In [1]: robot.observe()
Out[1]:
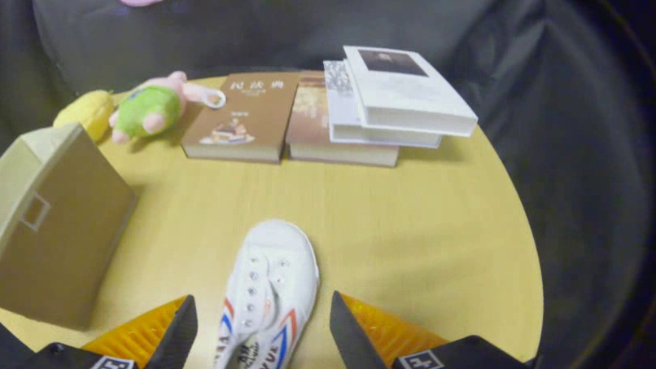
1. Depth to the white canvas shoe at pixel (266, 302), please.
About 22.6cm.
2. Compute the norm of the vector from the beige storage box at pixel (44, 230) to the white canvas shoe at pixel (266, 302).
About 26.0cm.
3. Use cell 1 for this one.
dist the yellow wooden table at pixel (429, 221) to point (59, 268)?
About 46.6cm.
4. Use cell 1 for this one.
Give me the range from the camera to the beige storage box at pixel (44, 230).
About 15.5cm.
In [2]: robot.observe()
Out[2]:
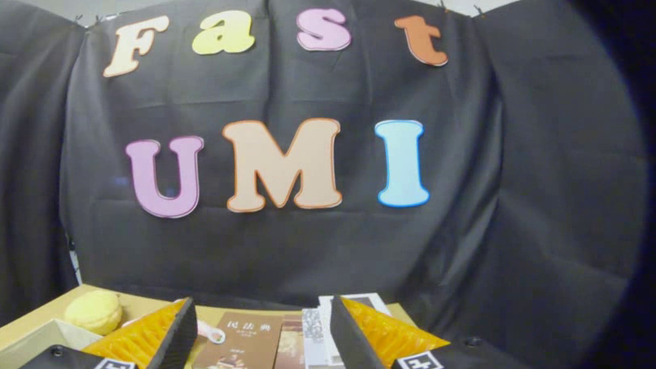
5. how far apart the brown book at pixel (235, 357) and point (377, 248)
About 56.9cm.
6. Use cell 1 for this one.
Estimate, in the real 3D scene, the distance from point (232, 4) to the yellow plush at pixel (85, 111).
About 49.1cm.
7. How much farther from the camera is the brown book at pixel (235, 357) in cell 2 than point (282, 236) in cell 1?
16.4cm.
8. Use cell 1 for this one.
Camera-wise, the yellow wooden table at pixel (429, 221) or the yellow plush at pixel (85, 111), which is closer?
The yellow wooden table.
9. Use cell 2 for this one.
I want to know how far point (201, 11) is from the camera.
About 82.5cm.
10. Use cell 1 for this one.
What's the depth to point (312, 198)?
About 35.6cm.
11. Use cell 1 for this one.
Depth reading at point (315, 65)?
About 69.4cm.
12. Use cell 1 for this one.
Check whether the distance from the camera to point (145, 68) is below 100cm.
Yes.
